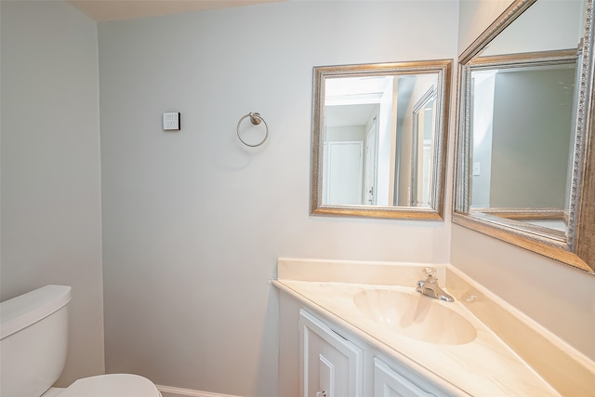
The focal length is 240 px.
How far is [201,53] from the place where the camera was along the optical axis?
1370mm

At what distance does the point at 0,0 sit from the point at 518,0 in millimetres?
2015

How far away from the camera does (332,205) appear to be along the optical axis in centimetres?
128

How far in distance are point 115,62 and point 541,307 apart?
224cm

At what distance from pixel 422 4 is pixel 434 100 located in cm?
47

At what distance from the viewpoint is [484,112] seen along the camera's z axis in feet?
2.99

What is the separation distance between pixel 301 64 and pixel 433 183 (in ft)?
3.01

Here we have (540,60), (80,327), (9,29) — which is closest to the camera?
(540,60)

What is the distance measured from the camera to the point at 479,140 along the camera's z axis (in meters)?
0.94

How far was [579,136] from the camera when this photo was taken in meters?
0.56

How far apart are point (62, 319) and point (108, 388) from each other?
1.22 feet

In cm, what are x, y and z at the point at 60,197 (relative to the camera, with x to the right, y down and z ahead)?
(-127, 0, 128)

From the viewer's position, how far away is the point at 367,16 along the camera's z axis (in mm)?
1211

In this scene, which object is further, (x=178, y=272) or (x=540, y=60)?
(x=178, y=272)

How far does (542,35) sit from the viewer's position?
0.67 m

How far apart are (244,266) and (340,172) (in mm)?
762

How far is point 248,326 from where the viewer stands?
54.7 inches

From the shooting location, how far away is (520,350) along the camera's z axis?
714 mm

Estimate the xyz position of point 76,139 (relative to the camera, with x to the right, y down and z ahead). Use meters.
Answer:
(-1.25, -0.33, 1.35)

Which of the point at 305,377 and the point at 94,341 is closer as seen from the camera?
the point at 305,377

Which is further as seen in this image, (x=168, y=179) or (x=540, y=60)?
(x=168, y=179)

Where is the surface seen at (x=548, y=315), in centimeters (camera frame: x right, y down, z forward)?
(67, 31, 64)

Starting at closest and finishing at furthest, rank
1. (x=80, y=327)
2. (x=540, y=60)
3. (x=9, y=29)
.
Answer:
(x=540, y=60) → (x=9, y=29) → (x=80, y=327)
